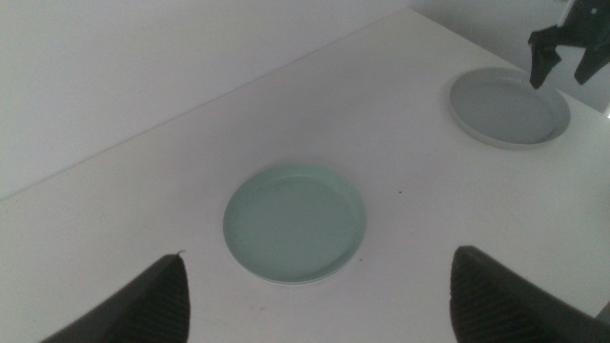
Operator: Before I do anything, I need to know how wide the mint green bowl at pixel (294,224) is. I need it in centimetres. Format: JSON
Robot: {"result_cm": 18.5}
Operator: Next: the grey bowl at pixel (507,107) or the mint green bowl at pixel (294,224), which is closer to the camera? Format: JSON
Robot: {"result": "mint green bowl"}
